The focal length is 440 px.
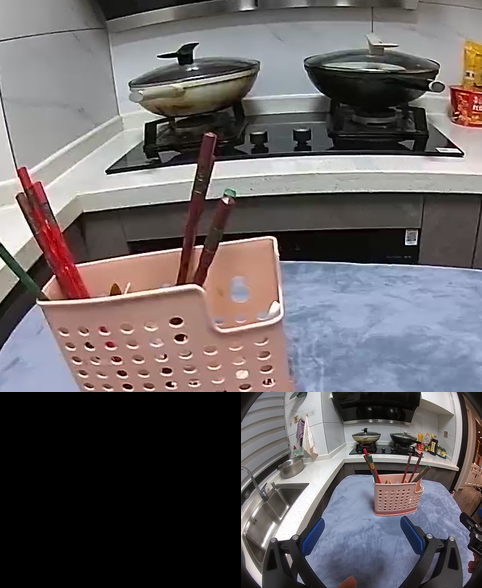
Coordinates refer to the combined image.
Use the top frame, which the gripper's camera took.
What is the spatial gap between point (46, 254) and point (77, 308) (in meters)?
0.073

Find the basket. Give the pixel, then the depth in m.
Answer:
(180, 367), 0.309 m

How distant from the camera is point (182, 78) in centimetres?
97.9

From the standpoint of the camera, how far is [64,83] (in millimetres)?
1072

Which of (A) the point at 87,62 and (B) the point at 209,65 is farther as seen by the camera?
(A) the point at 87,62

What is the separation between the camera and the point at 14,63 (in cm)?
85.2

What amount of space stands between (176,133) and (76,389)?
2.512ft

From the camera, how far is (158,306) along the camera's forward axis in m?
0.292

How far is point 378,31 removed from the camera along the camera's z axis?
1213 millimetres

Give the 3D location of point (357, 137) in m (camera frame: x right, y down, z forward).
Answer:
(0.251, -0.136, 0.962)

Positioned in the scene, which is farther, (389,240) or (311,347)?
(389,240)

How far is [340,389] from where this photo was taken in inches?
13.91

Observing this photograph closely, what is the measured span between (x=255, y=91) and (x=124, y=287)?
1.064 meters

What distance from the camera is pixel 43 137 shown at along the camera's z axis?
0.978 m

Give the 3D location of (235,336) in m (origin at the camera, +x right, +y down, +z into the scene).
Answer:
(-0.005, 0.099, 0.302)

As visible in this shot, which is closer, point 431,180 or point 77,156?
point 431,180

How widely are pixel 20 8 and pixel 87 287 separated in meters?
0.816

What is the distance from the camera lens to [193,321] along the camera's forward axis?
11.64 inches
